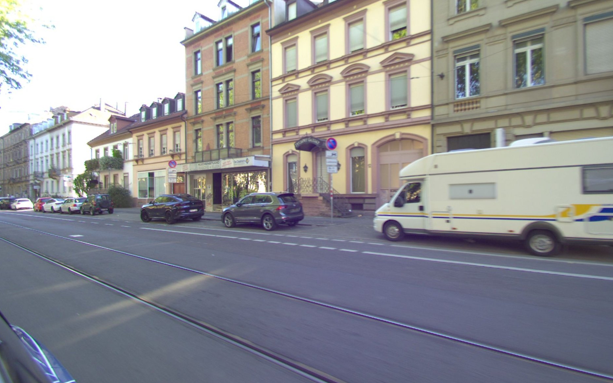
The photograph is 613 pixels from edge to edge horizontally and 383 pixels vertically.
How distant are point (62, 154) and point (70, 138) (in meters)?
4.59

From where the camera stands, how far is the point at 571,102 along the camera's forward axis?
12525 millimetres

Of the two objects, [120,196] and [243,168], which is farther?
[120,196]

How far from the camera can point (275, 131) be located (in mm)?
22448

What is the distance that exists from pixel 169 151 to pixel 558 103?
29.1 meters

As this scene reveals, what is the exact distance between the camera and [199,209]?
63.3 ft

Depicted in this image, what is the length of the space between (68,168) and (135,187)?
21.2 metres

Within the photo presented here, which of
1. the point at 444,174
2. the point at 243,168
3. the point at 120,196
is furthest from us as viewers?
the point at 120,196

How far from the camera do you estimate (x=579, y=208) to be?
7.71m

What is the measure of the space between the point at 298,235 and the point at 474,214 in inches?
259

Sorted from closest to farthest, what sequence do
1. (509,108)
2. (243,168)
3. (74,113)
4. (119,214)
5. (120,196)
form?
1. (509,108)
2. (243,168)
3. (119,214)
4. (120,196)
5. (74,113)

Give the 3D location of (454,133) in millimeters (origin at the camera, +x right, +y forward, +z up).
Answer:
(6869, 15296, 2637)

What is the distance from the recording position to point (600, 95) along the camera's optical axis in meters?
12.2

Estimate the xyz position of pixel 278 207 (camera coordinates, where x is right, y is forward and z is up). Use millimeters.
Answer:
(-1190, 13969, -681)

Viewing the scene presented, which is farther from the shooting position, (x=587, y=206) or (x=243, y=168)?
(x=243, y=168)

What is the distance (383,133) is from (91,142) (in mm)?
39614

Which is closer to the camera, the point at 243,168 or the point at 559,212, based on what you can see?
the point at 559,212

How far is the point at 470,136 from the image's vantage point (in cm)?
1526

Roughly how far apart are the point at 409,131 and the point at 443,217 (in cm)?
807

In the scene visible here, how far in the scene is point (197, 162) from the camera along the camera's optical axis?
1018 inches

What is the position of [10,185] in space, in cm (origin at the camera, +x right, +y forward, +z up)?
(-6469, 7066, 123)

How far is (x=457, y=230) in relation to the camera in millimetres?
9427

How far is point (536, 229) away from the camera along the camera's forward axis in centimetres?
822
